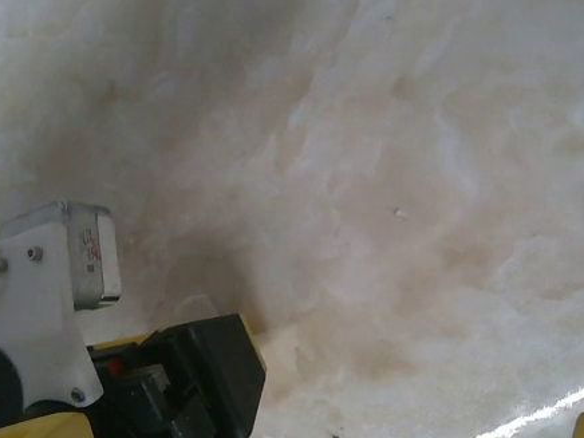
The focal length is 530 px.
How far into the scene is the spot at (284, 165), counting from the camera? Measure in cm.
27.1 centimetres
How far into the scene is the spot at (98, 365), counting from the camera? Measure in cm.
20.8 centimetres
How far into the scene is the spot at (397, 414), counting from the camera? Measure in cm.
26.1 centimetres
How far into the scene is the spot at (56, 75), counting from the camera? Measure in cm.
32.4 centimetres
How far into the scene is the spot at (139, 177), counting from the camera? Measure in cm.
30.8 centimetres
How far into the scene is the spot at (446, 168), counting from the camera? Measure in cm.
23.8 centimetres
